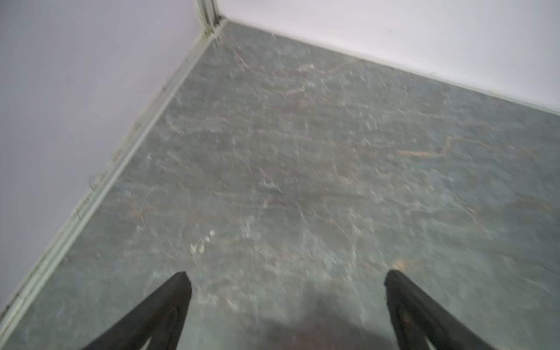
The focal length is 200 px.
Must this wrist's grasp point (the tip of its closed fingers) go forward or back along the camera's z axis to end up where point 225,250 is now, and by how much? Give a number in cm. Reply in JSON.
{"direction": "forward", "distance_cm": 16.7}

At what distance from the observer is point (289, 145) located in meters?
0.328

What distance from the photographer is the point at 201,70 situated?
1.254 feet

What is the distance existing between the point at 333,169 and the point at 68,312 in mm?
373

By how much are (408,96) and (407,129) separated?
3.02 inches

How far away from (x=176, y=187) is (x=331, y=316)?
10.35 inches

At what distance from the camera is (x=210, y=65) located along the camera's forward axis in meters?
0.388

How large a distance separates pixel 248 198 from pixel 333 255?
0.455ft

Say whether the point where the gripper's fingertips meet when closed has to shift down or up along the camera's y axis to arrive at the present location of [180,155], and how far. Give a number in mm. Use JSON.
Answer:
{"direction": "up", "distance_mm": 76}

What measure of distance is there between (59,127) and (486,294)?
60.8cm

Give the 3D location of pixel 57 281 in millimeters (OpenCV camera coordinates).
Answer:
(-272, 123, 238)

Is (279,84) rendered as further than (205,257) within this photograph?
Yes

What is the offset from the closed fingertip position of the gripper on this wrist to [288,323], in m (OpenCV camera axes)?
(0.008, 0.116, 0.140)

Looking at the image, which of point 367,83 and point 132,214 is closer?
point 132,214

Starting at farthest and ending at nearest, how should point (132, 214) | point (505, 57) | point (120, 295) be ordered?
point (505, 57) → point (132, 214) → point (120, 295)

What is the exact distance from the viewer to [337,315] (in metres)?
0.239

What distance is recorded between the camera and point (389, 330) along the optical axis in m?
0.236

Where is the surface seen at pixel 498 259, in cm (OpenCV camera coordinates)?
(30.1, 11.4, 27.5)

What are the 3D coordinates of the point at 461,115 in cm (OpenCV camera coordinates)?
(33.9, -10.0, 37.3)

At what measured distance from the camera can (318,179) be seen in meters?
0.307

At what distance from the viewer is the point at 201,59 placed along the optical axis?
0.393 m

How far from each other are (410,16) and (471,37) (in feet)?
0.383

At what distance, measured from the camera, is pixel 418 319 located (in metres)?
0.070

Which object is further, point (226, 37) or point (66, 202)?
point (226, 37)

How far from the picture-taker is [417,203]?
301 millimetres

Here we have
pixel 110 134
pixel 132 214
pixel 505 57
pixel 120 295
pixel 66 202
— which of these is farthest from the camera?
pixel 505 57

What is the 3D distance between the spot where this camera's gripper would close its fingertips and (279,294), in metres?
0.176
